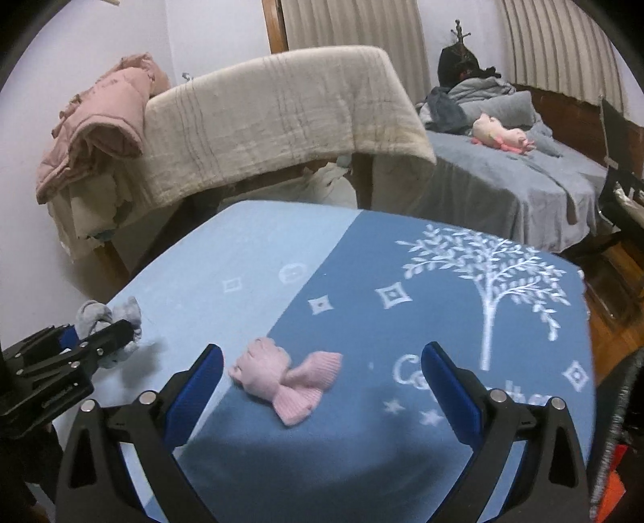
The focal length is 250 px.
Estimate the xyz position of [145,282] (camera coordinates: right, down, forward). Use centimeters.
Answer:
(-25.6, 1.2, 29.4)

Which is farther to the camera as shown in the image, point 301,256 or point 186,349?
point 301,256

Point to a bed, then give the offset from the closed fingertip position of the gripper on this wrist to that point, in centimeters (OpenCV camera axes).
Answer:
(510, 173), offset (57.8, -34.6, 41.7)

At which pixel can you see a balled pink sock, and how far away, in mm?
(284,375), 133 mm

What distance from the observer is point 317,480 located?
0.106 metres

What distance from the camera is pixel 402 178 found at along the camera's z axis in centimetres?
51.9

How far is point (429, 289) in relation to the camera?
0.209m

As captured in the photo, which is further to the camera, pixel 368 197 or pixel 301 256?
pixel 368 197

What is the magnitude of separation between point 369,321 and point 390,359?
38mm

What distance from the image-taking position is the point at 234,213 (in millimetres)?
410

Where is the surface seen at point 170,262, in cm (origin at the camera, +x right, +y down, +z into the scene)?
(-22.8, -1.7, 32.1)

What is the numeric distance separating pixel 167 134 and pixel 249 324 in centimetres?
48.9

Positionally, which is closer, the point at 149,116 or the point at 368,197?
the point at 149,116

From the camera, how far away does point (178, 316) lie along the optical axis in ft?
0.753

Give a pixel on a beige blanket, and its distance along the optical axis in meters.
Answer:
[281, 121], 0.442 meters

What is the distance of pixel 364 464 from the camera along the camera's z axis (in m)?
0.111

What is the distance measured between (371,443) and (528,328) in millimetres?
160

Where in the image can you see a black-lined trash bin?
(619, 435)

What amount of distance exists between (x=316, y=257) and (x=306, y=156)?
1.087 feet

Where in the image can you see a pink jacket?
(101, 124)

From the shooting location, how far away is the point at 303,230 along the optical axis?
1.044 ft

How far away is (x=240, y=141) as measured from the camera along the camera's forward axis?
0.454 meters
